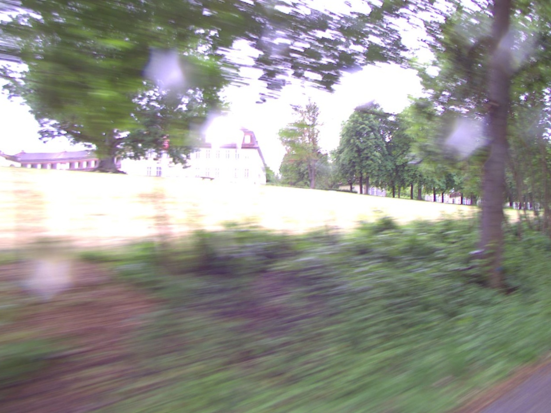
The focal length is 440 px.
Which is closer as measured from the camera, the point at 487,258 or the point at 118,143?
the point at 487,258

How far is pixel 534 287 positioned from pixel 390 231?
292 centimetres

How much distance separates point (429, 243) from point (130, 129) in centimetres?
638

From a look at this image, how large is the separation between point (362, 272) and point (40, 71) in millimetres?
5467

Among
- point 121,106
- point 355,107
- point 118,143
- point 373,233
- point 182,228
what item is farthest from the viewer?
point 118,143

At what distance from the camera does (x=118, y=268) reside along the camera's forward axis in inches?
236

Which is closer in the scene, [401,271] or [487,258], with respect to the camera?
[401,271]

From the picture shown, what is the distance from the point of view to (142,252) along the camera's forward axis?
554cm

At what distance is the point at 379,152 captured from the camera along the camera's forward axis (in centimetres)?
7142

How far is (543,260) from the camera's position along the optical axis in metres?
9.27

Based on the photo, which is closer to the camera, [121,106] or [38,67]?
[38,67]

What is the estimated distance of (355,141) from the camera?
72.3m

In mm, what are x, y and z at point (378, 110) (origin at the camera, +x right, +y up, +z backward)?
(1465, 1319, -6250)

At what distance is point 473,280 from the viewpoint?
781cm

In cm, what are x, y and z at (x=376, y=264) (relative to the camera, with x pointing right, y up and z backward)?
(179, -100, -773)

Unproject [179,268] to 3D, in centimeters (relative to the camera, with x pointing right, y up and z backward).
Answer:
(-125, -77, -575)

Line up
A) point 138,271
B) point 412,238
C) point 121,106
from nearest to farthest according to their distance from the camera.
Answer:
1. point 138,271
2. point 121,106
3. point 412,238

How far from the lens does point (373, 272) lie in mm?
7202

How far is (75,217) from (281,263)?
8.59 meters

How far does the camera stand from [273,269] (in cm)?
683

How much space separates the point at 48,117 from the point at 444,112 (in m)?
9.72

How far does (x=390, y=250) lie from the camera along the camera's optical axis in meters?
7.95

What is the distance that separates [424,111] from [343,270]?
23.3 feet
